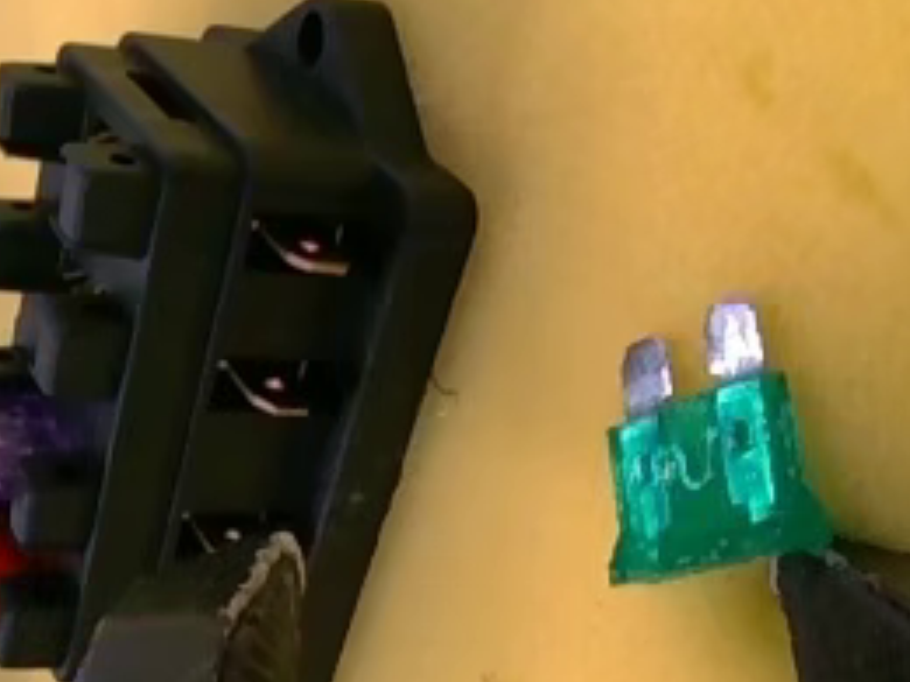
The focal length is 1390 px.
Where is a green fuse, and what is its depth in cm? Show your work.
Position in the image: (705, 494)
Edge pixels: (611, 456), (793, 423)
Size in the image = √((793 − 611)² + (456 − 423)²) = 185 px
True size ≈ 1.4 cm
Depth = focal length × true size / size in the image = 1390 × 1.4 / 185 = 10.5 cm
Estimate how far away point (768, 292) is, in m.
0.099
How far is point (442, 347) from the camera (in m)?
0.131
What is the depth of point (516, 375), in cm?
12.2
